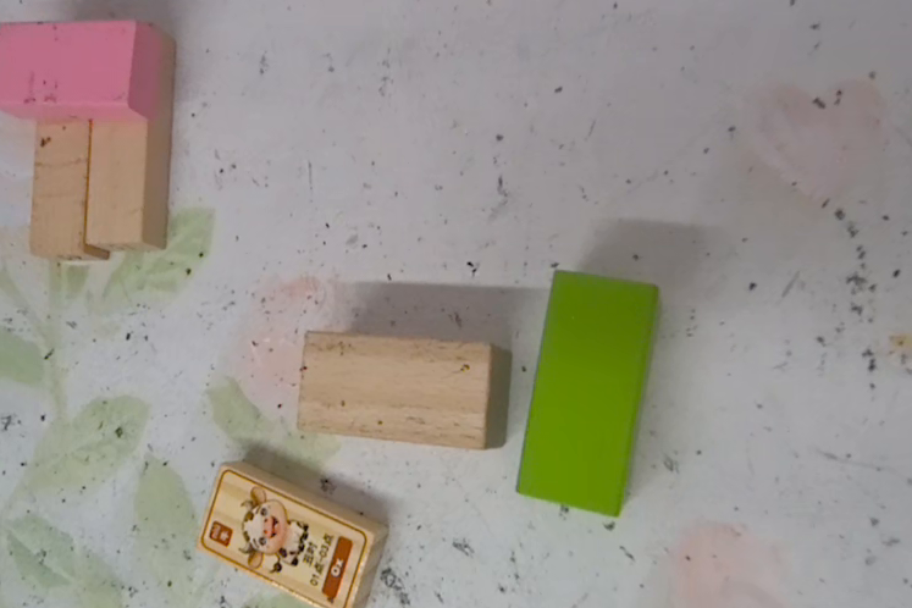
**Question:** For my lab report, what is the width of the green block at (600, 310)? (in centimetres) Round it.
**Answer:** Roughly 3 cm.

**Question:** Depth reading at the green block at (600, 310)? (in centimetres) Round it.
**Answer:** Roughly 23 cm.

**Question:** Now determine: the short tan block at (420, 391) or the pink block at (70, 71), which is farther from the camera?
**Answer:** The pink block.

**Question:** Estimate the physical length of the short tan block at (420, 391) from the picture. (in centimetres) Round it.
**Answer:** Roughly 6 cm.

